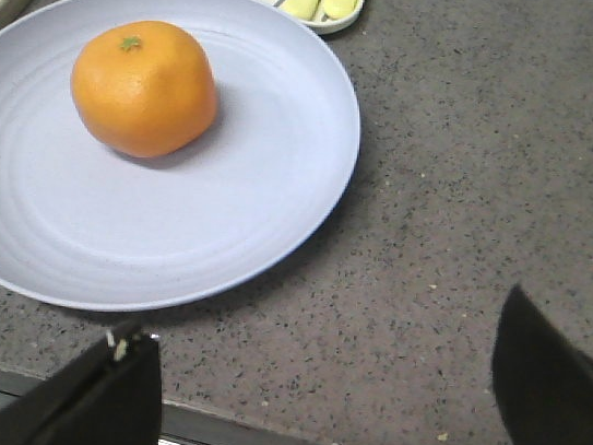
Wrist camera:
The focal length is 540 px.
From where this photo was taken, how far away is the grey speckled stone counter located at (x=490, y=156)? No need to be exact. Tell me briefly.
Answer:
Maybe 13 in.
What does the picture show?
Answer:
An orange citrus fruit sits on a pale plate on a speckled stone counter, with dark gripper fingers at the bottom and part of a pale green item at the top edge.
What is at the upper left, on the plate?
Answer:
An orange citrus fruit.
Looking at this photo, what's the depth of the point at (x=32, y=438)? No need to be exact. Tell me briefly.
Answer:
About 3 in from the camera.
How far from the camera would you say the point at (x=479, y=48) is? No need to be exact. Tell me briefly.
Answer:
Maybe 15 in.
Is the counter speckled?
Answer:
Yes, it is.
